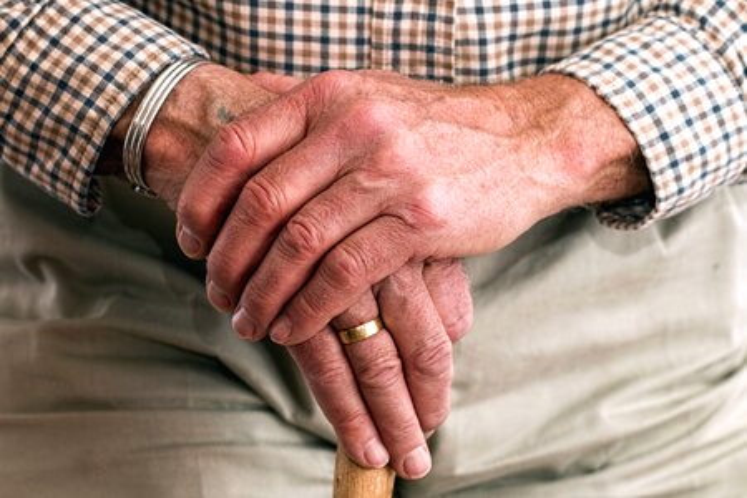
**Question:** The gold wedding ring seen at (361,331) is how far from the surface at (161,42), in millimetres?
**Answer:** ~181 millimetres

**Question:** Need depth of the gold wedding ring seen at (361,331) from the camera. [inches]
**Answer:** ~39.0 inches

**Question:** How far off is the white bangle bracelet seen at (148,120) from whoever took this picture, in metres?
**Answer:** ~1.025 metres

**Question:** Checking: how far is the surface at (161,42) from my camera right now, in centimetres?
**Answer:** ~104.3 centimetres

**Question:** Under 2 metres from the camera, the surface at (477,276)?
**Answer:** yes

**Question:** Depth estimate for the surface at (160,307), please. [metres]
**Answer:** ~1.099 metres

